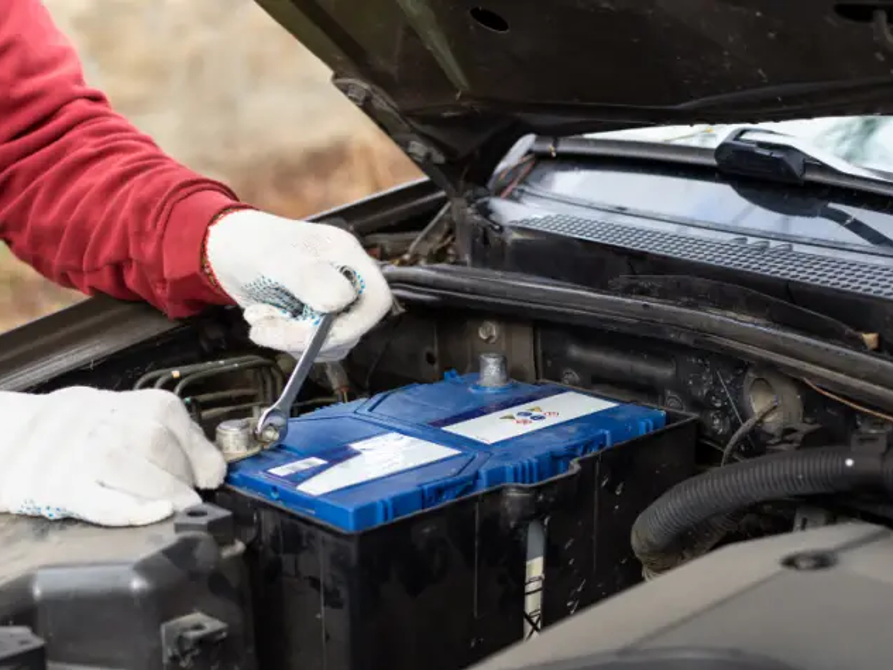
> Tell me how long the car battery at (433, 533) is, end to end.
27.7 cm
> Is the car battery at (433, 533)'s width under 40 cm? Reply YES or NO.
YES
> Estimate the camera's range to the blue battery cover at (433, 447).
123.2 cm
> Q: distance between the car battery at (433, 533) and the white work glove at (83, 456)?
21.1 cm
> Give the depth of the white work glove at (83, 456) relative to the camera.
119.3 cm
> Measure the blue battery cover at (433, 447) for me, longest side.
26.8 cm
